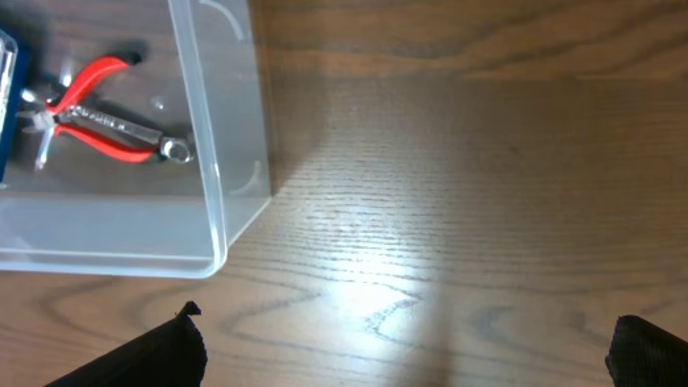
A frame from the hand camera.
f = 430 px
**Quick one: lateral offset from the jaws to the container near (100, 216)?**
Left by 252 millimetres.

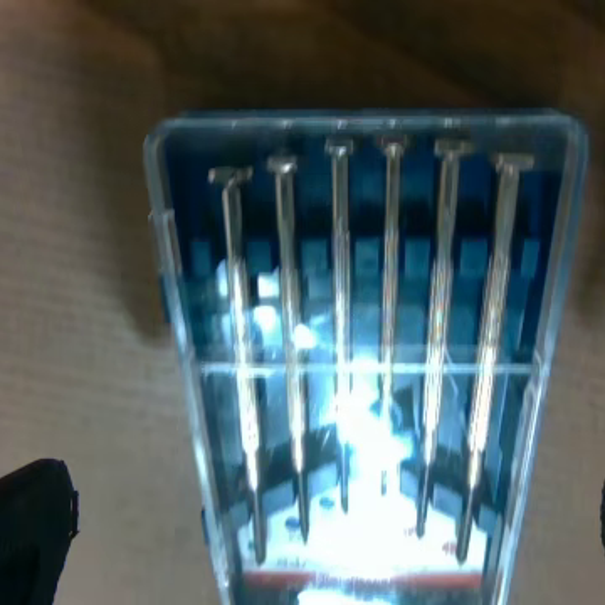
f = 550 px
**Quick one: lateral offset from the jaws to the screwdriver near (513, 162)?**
Right by 30 millimetres.

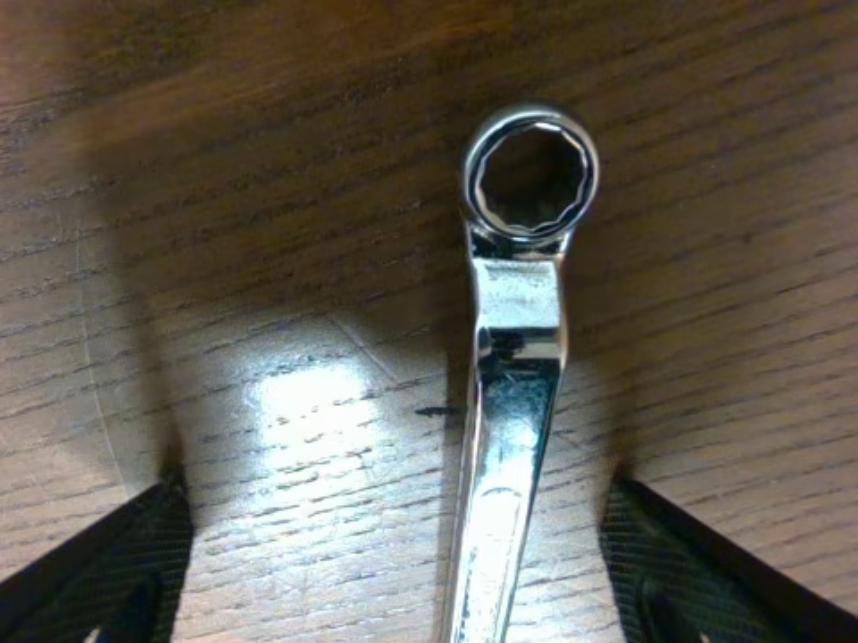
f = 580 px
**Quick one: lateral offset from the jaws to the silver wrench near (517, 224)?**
Right by 16 millimetres.

